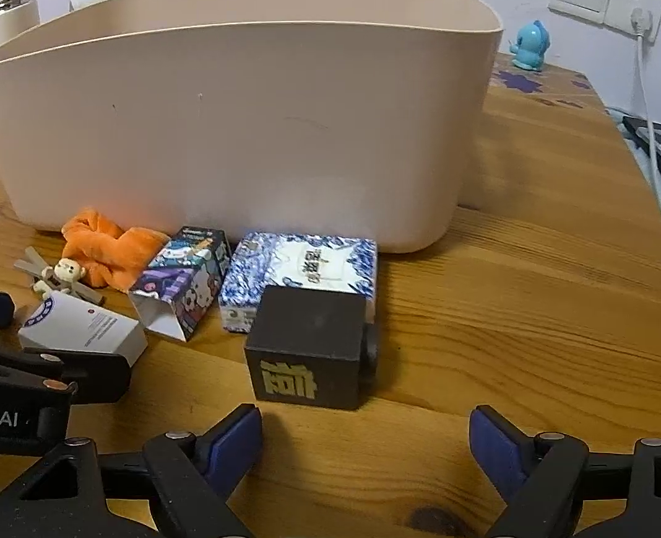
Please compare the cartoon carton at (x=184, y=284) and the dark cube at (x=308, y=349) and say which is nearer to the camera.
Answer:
dark cube
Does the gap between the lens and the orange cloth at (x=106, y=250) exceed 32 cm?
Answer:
No.
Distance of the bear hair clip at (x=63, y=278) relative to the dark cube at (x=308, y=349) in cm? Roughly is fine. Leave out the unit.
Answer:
14
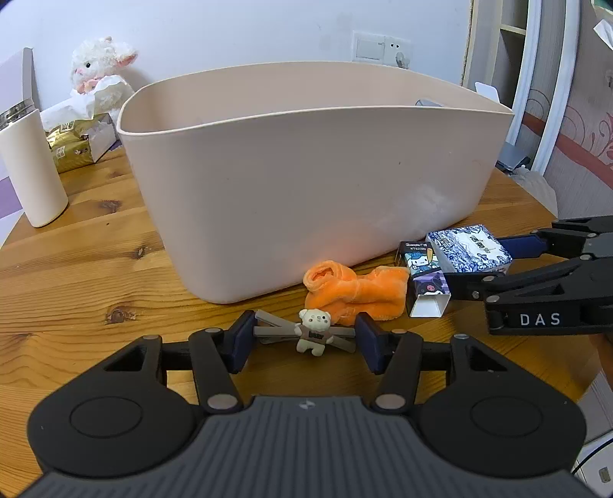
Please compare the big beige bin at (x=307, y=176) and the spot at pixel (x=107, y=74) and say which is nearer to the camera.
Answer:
big beige bin at (x=307, y=176)
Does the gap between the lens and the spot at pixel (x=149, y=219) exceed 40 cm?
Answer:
No.
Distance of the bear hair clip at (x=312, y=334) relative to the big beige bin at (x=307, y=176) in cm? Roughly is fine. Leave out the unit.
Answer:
8
